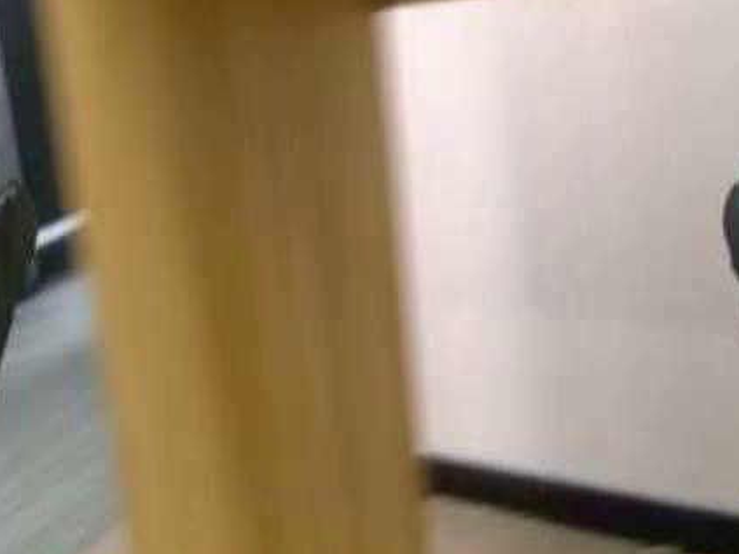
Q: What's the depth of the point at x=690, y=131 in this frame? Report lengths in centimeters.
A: Maybe 98.7 centimeters.
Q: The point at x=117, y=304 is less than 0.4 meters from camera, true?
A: No.
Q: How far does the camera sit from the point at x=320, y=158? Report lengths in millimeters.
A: Maybe 772 millimeters.
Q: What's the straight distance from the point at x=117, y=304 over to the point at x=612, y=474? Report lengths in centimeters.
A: Just about 76.3 centimeters.
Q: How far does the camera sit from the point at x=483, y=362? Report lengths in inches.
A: Its depth is about 47.2 inches.
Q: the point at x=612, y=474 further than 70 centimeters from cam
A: Yes.
